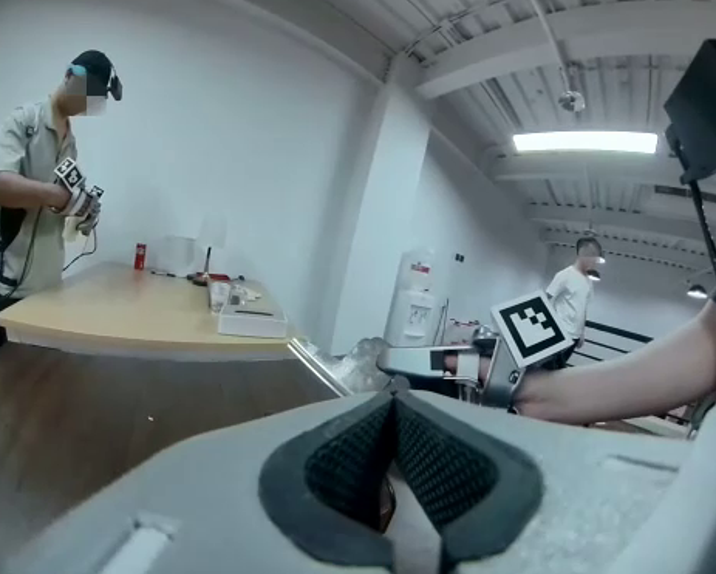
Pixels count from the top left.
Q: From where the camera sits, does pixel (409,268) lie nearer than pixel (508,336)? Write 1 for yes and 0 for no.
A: 0
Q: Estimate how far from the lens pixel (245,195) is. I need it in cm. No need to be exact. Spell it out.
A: One hundred forty-two centimetres.
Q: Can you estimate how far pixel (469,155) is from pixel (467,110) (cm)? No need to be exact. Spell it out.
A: Fifty-five centimetres.
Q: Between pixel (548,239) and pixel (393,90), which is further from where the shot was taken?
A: Pixel (548,239).
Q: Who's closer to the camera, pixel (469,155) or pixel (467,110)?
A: Pixel (467,110).
